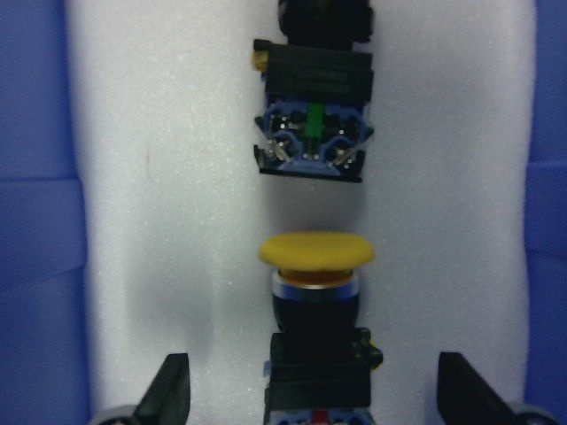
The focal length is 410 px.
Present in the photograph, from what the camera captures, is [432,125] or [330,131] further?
[432,125]

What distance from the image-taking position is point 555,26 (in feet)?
0.460

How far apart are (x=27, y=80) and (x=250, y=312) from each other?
4.26 inches

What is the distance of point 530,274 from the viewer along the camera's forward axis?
0.158 metres

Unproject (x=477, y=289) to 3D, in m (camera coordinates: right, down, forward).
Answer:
(0.075, 0.029, 0.160)

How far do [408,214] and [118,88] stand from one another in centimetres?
11.7

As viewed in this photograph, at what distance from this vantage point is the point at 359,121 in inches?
4.93

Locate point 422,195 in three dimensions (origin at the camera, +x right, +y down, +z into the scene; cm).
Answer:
(5.2, -0.7, 15.6)

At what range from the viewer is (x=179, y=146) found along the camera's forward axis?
15.2 cm

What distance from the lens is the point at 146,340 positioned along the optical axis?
0.517 feet

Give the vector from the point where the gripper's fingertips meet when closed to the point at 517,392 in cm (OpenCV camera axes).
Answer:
(8.0, 1.4, 0.3)

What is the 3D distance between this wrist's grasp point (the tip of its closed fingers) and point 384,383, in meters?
0.028

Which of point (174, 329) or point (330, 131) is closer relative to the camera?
point (330, 131)

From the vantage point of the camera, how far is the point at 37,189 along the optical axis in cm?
12.8

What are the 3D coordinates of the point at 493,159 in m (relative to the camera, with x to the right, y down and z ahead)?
(0.078, -0.021, 0.155)

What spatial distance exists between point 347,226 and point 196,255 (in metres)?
0.059

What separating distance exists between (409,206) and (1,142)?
0.442ft

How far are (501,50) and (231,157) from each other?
107 millimetres

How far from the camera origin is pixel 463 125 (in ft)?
0.504

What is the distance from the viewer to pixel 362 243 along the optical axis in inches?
5.82

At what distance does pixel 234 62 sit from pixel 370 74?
5.4 cm

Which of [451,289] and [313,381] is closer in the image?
[313,381]

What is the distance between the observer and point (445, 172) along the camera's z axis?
0.155m

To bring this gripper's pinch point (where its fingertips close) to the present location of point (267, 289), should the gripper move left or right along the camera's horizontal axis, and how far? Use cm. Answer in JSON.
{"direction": "left", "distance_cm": 1.9}
